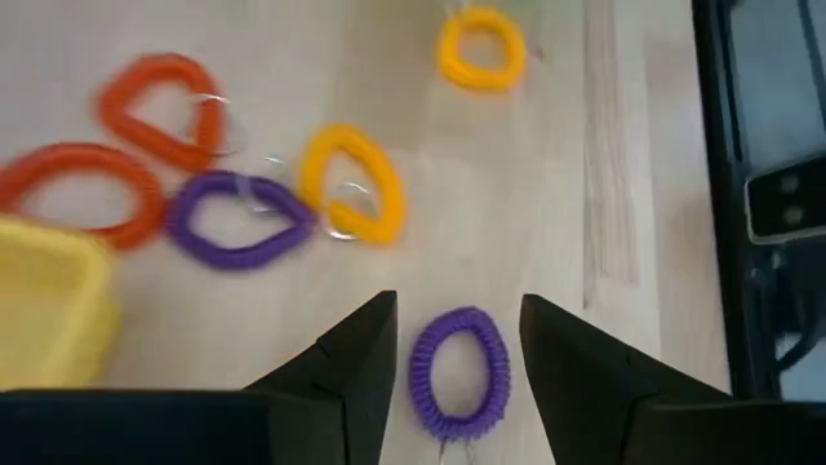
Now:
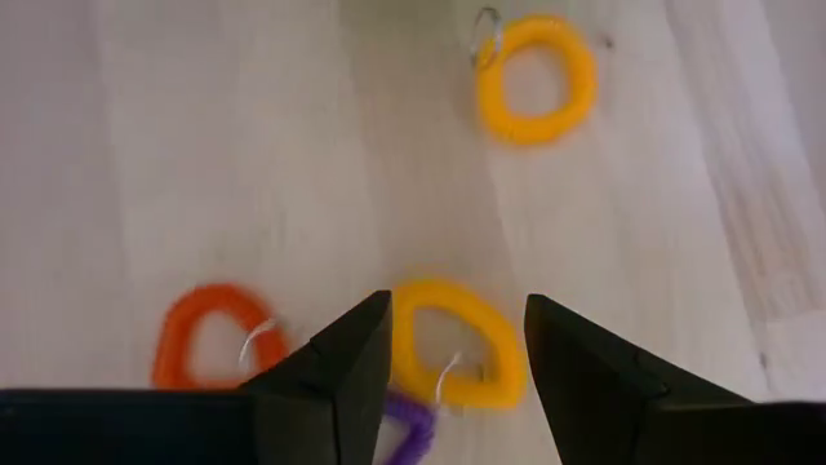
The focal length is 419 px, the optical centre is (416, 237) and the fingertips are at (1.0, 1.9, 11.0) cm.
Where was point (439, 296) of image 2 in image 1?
[356, 141]
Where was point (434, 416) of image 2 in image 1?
[314, 220]
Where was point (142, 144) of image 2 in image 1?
out of view
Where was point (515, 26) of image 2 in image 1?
[478, 6]
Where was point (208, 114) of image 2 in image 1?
out of view
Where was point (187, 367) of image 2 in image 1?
[130, 112]
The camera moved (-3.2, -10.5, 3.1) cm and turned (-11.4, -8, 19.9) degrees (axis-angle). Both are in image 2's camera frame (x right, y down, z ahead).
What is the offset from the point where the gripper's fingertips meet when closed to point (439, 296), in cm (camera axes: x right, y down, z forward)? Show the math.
In image 1: (356, 141)
Lens distortion: small
Without the rotation = (356, 141) rotated by (11.4, 8, -19.9) degrees = (367, 70)
Parallax in y = 70 - 296 = -226 px
Pixels from centre = 70 - 237 = -167 px
Depth = (focal length * move down - pixels from centre * move ahead) / parallax = (419 * (-10.5) - (-167) * 3.1) / (-226) = (-4399.5 - (-517.7)) / (-226) = -3881.8 / (-226) = 17.2 cm
Right of the camera = (x - centre x) * depth / focal length = (439 - 416) * 17.2 / 419 = 0.9 cm
Down from the camera = (y - centre y) * depth / focal length = (296 - 237) * 17.2 / 419 = 2.4 cm
From the fingertips = (right, down, depth) - fingertips = (0.9, 2.4, 17.2) - (1.0, 1.9, 11.0) = (-0.1, 0.5, 6.2) cm
If I closed now, would that point be between the fingertips? no
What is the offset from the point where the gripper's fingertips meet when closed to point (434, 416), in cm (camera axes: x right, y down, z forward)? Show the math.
In image 1: (314, 220)
Lens distortion: small
Without the rotation = (314, 220) rotated by (11.4, 8, -19.9) degrees = (358, 164)
Parallax in y = 164 - 416 = -252 px
Pixels from centre = 164 - 237 = -73 px
Depth = (focal length * move down - pixels from centre * move ahead) / parallax = (419 * (-10.5) - (-73) * 3.1) / (-252) = (-4399.5 - (-226.3)) / (-252) = -4173.2 / (-252) = 16.6 cm
Right of the camera = (x - centre x) * depth / focal length = (434 - 416) * 16.6 / 419 = 0.7 cm
Down from the camera = (y - centre y) * depth / focal length = (416 - 237) * 16.6 / 419 = 7.1 cm
From the fingertips = (right, down, depth) - fingertips = (0.7, 7.1, 16.6) - (1.0, 1.9, 11.0) = (-0.3, 5.2, 5.6) cm
If I closed now, would that point be between the fingertips? no
